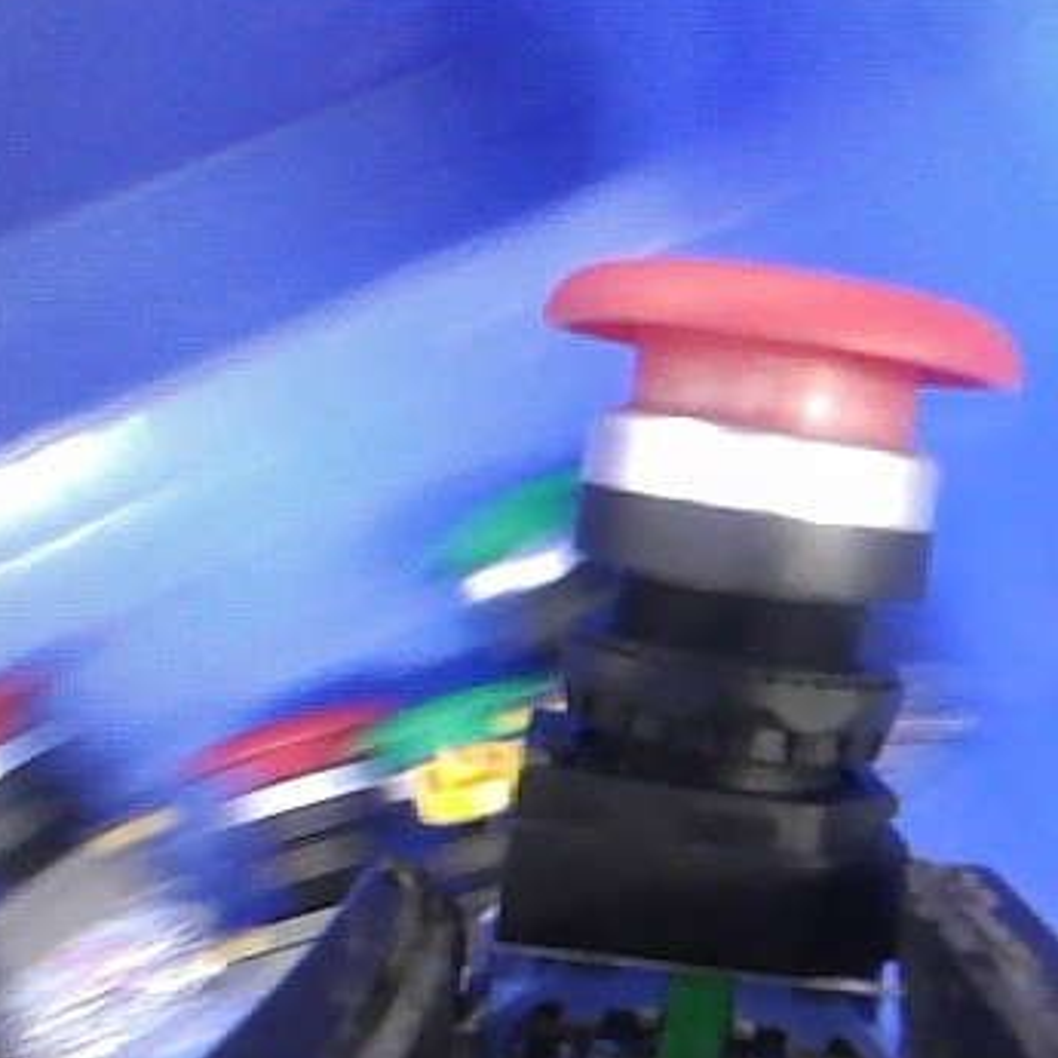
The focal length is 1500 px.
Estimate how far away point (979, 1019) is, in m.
0.097
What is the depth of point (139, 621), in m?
0.333
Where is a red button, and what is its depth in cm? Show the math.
Position in the image: (746, 345)
Endpoints: (545, 314), (1018, 386)
Size in the image = √((1018 - 545)² + (386 - 314)²) = 478 px
Physical size ≈ 3.6 cm
Depth = focal length × physical size / size in the image = 1500 × 3.6 / 478 = 11.3 cm
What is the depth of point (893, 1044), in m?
0.119
